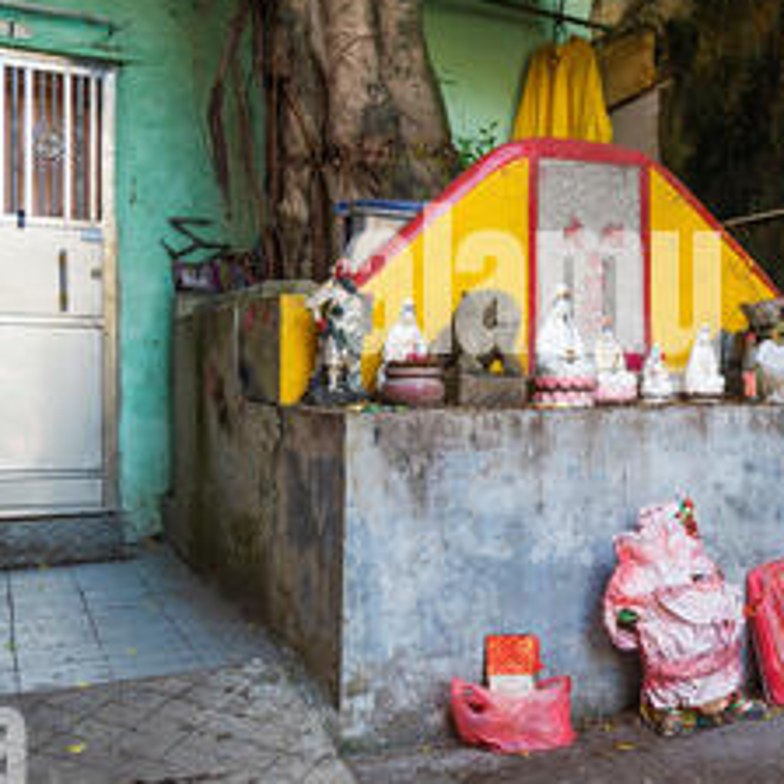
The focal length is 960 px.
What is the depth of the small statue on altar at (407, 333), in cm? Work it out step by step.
Edges: (405, 301), (404, 363)
Physical size ~ 28.4 cm
Size in the image = sqrt((405 - 404)**2 + (363 - 301)**2) = 62 px
Distance from the camera = focal length * physical size / size in the image = 960 * 28.4 / 62 = 439.7 cm
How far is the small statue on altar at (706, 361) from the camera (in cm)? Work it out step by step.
Edges: (704, 324), (704, 398)
Physical size ~ 37.8 cm
Size in the image = 398 - 324 = 74 px
Distance from the camera = focal length * physical size / size in the image = 960 * 37.8 / 74 = 490.4 cm
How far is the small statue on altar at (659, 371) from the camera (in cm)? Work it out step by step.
Edges: (658, 343), (658, 403)
Physical size ~ 30.3 cm
Size in the image = 403 - 343 = 60 px
Distance from the camera = focal length * physical size / size in the image = 960 * 30.3 / 60 = 484.8 cm
